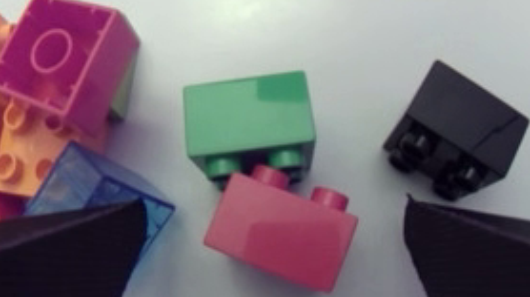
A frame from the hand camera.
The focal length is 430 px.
the red brick at <283, 231> width across	2 centimeters.
the red brick at <283, 231> measured length	3 centimeters.
